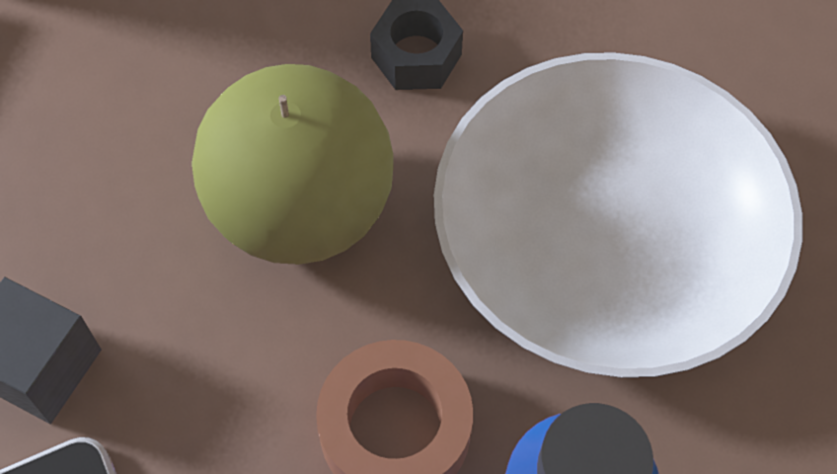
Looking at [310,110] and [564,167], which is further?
[564,167]

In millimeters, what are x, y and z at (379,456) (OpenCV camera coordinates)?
(-13, 73, 406)

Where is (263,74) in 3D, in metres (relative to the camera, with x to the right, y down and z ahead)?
(-0.054, -0.056, 0.426)

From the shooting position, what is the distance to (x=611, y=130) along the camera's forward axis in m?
0.48

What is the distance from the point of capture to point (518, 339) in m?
0.42

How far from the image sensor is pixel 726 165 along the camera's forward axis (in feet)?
1.52

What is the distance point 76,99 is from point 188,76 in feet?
0.15

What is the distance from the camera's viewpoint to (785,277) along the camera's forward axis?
427 millimetres

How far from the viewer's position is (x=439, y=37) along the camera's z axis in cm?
49.8

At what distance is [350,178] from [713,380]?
149mm

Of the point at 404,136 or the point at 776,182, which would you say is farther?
the point at 404,136

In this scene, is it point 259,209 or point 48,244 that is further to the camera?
point 48,244

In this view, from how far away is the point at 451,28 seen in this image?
48.8cm

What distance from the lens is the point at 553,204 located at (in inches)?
18.37

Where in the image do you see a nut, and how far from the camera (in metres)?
(417, 24), 0.500 metres

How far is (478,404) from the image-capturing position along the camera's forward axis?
435mm

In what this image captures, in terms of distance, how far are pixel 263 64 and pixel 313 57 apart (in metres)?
0.02

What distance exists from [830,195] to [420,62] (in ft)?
0.55
